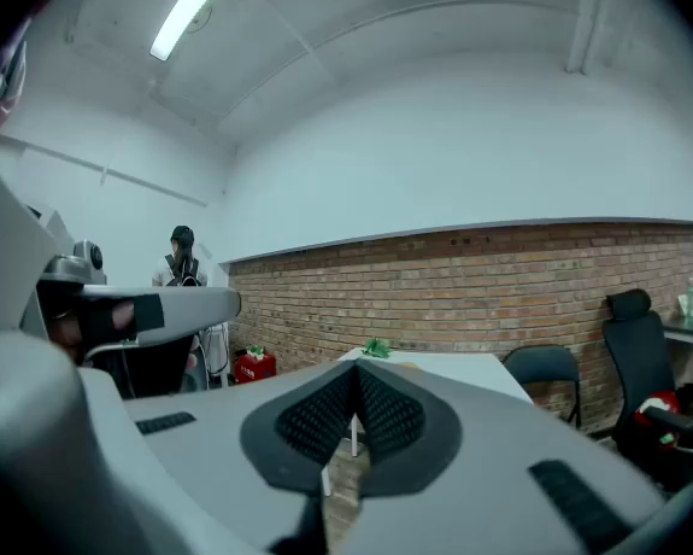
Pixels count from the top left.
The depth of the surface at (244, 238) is 1611 mm.
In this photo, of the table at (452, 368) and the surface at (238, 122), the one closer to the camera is the table at (452, 368).
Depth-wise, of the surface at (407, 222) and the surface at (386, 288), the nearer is the surface at (407, 222).
